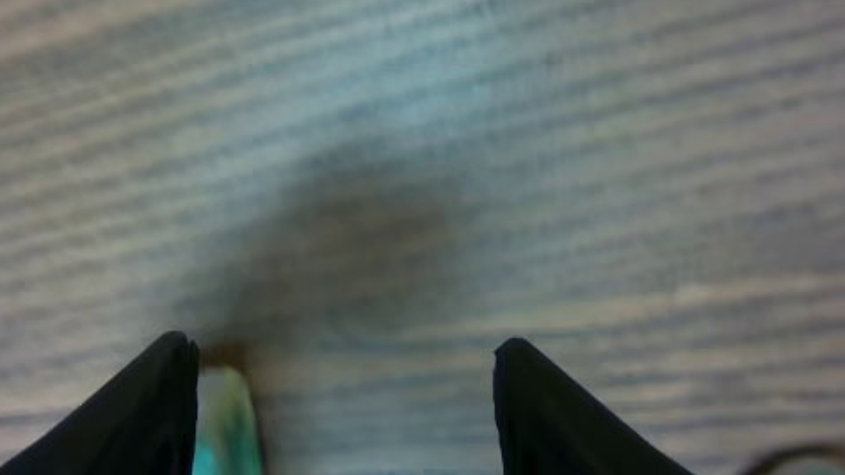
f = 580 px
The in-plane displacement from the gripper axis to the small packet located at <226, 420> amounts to 3.5 cm left and 5.3 cm down.
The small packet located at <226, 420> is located 7.3 cm from the end effector's fingertips.
